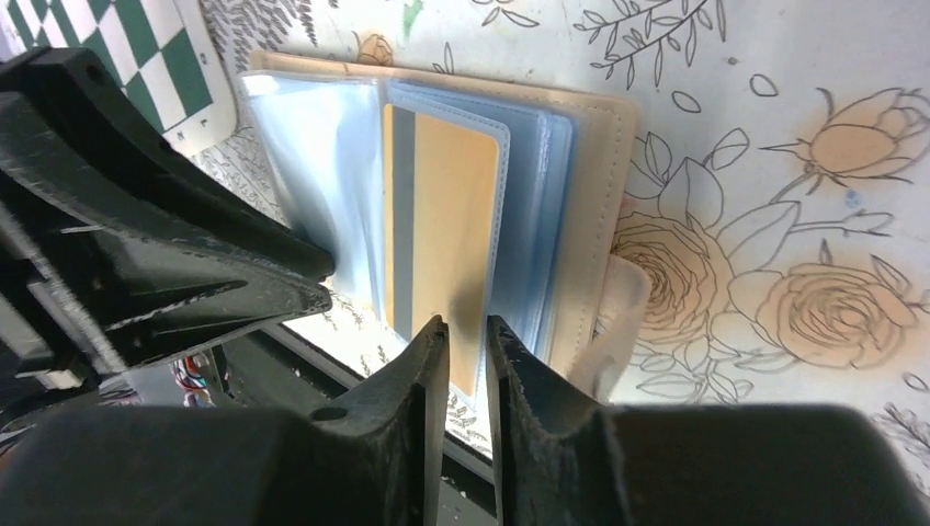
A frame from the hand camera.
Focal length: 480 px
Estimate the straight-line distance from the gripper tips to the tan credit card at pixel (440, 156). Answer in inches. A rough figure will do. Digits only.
2

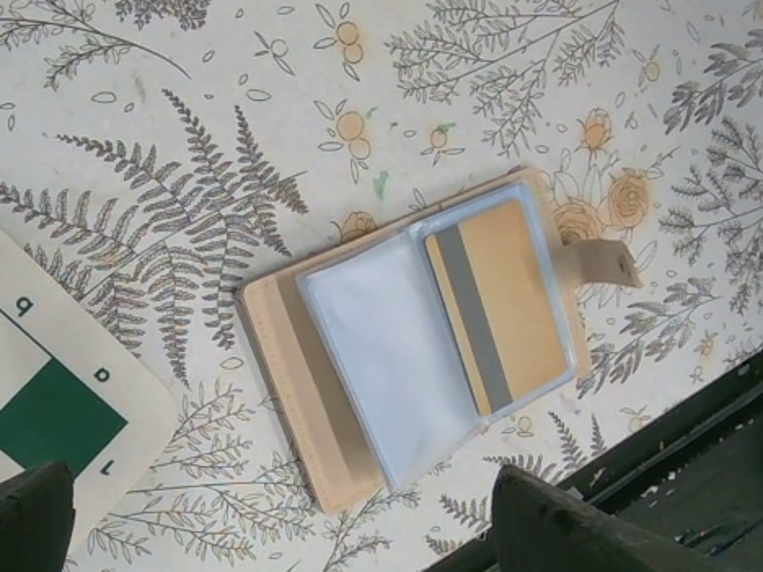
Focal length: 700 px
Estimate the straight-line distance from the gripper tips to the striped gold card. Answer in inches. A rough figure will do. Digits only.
8

